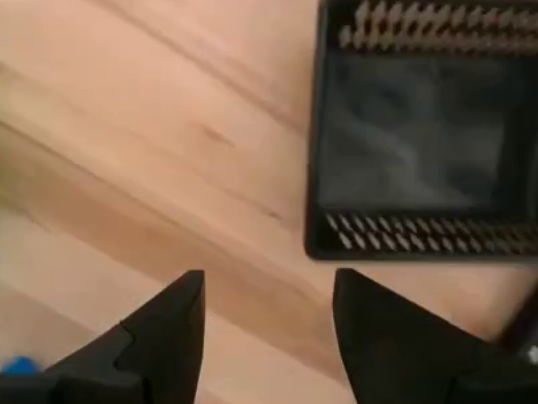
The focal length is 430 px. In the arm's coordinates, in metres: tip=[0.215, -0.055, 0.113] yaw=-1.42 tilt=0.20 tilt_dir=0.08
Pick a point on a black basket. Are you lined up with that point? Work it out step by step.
Black basket: pixel (478, 160)
Where the gripper would land: (245, 209)
Gap right in the image ~ 0.131 m
Gap up in the image ~ 0.028 m
Image right, in the arm's axes = (cos(yaw), sin(yaw)) = (cos(-1.42), sin(-1.42)) = (0.150, -0.989)
Image up, in the arm's axes = (-sin(yaw), cos(yaw)) = (0.989, 0.150)
Move = gap right * image right + gap up * image up = 0.131 * (0.150, -0.989) + 0.028 * (0.989, 0.150) = (0.047, -0.125) m
New position = tip + move = (0.215, -0.055) + (0.047, -0.125) = (0.262, -0.180) m
Length of the move = sqrt(0.047**2 + (-0.125)**2) = 0.134 m
Lined up (within 0.02 m)? 0.134 >= 0.02, so no
